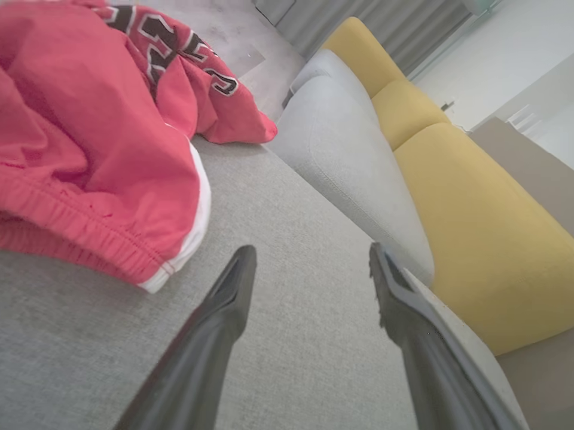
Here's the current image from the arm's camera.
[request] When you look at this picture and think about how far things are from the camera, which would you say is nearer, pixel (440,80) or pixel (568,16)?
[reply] Pixel (568,16)
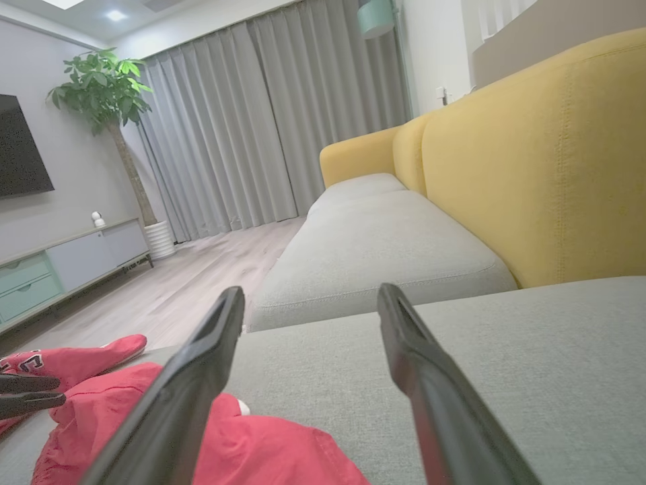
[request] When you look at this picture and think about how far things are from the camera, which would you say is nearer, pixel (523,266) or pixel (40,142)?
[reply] Pixel (523,266)
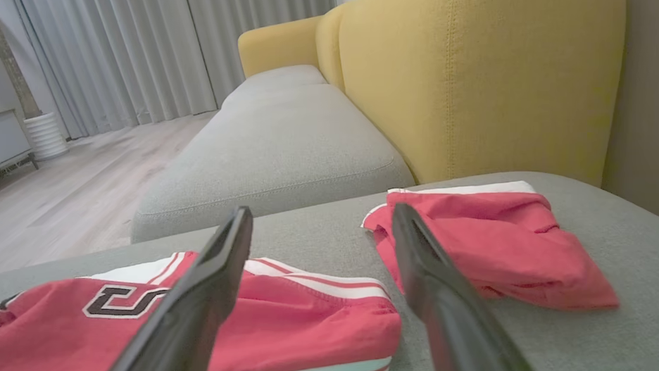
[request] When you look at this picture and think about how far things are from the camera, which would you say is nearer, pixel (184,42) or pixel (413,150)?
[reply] Pixel (413,150)
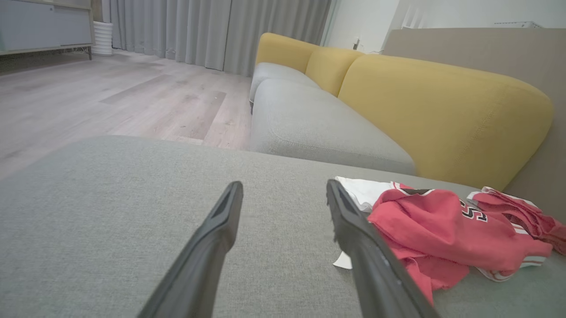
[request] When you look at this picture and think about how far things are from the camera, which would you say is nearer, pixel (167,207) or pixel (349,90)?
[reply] Pixel (167,207)
